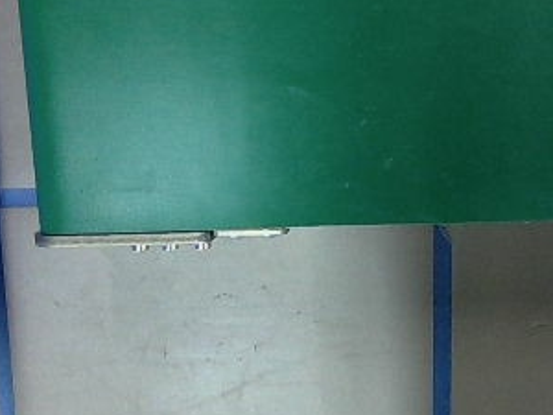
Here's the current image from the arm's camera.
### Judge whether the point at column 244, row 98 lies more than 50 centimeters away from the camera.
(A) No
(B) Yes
A

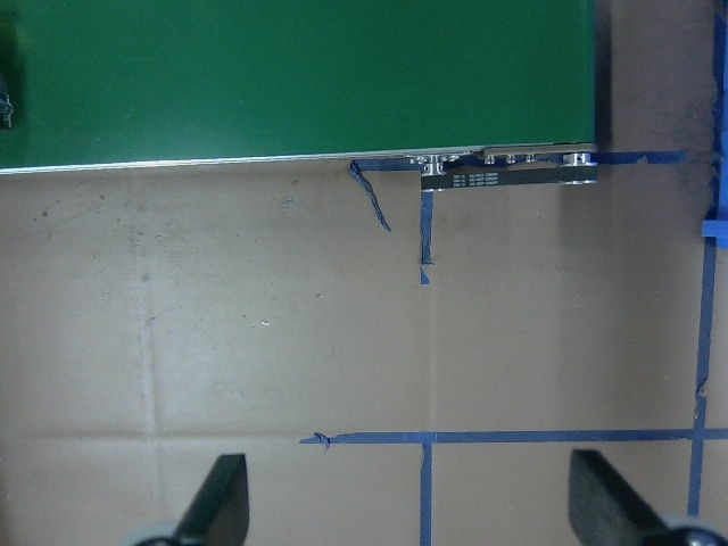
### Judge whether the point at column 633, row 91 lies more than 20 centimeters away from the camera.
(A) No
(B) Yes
B

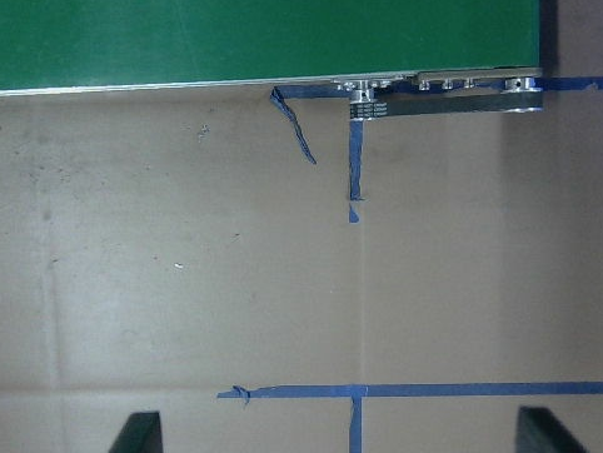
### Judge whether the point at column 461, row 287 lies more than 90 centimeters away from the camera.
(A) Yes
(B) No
B

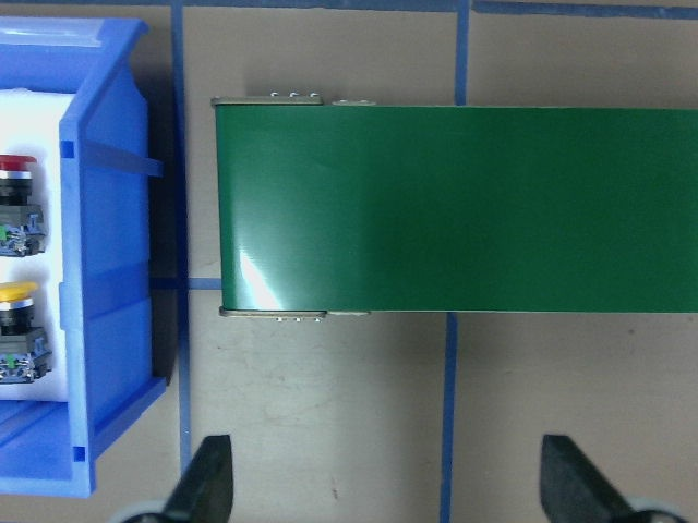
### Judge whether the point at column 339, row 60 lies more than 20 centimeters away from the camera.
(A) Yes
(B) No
A

